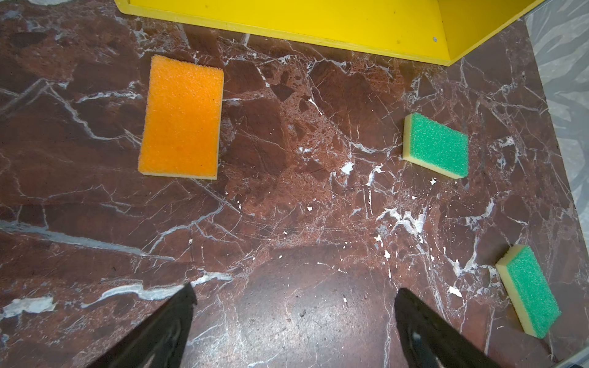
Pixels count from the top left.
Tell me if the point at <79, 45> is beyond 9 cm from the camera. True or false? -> true
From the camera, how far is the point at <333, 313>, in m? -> 0.248
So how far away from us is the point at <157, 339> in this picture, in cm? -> 7.2
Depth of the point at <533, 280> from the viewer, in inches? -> 13.3
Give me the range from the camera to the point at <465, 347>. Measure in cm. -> 6.1
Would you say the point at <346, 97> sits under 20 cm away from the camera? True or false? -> false
